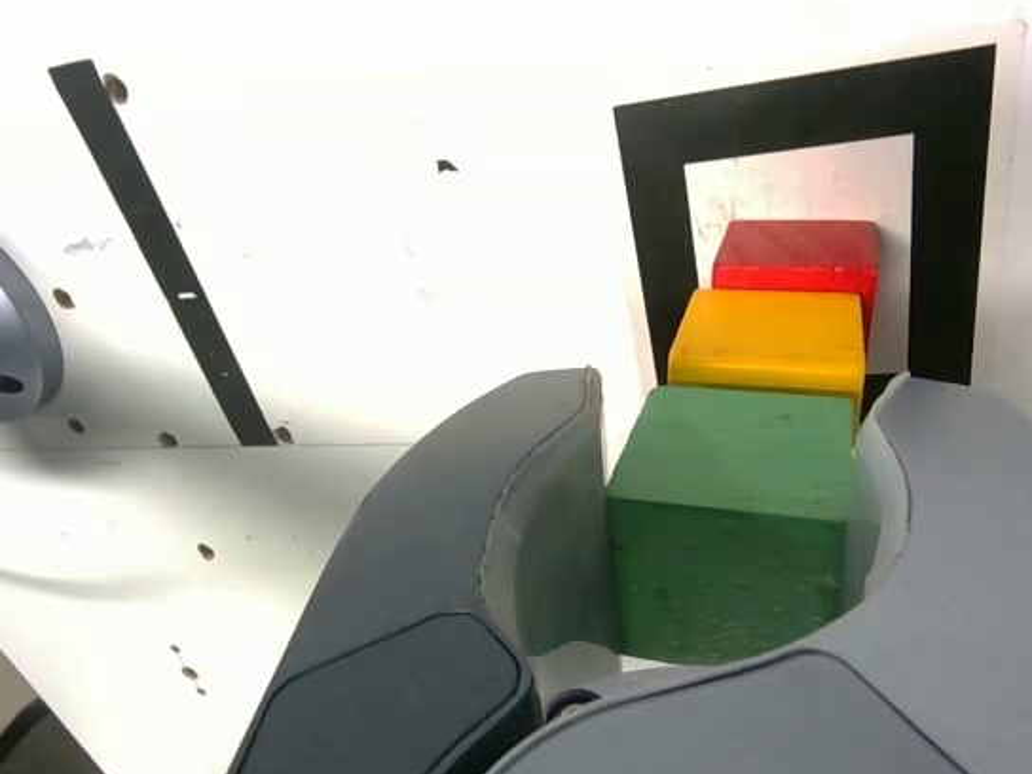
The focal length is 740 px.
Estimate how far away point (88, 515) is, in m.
0.379
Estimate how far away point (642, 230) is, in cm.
22.6
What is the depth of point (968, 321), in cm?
21.6
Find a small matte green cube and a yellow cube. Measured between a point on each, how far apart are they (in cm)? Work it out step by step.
Small matte green cube: pixel (731, 482), depth ≈ 12.1 cm
Yellow cube: pixel (744, 338), depth ≈ 16.2 cm
Offset across the image ≈ 3.1 cm
Depth offset = 16.2 - 12.1 = 4.1 cm
Distance = sqrt(offset across the image^2 + depth offset^2) = sqrt(3.1^2 + 4.1^2) = 5.1 cm
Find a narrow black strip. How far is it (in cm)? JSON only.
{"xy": [78, 82], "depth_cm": 24.7}
